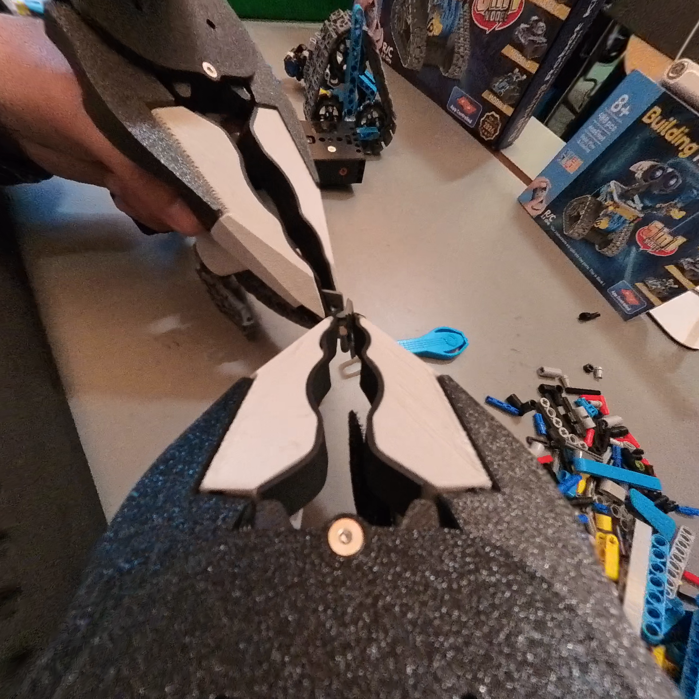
Give me the depth of the spot at (x=367, y=116). Answer in centimetres. Tell me briefly. -> The camera is separated from the spot at (x=367, y=116) by 31.2 centimeters.
please estimate depth for the spot at (x=307, y=87)
Answer in centimetres. Tell me briefly. -> The distance between the lens and the spot at (x=307, y=87) is 28.5 centimeters.
What's the distance from my viewpoint to the spot at (x=636, y=86)? Answer in centimetres. Tell me briefly. -> The depth of the spot at (x=636, y=86) is 25.5 centimeters.
Compared to the spot at (x=201, y=573), how much farther from the lens is the spot at (x=503, y=89)? Answer in centimetres. Tell me briefly. -> The range offset of the spot at (x=503, y=89) beyond the spot at (x=201, y=573) is 31.0 centimeters.
Find the distance between the spot at (x=466, y=244) and the camera. Answer in centimetres. Tell me briefly. -> From the viewpoint of this photo, the spot at (x=466, y=244) is 29.8 centimeters away.
Find the real distance, not the image one, between the spot at (x=367, y=116) and the spot at (x=636, y=86). Answer in centimetres. Tell me briefly. -> Between the spot at (x=367, y=116) and the spot at (x=636, y=86), the distance is 23.9 centimeters.
What's the distance from my viewpoint to the spot at (x=59, y=391)? Answer in centimetres. Tell me briefly. -> The spot at (x=59, y=391) sits 15.8 centimeters from the camera.
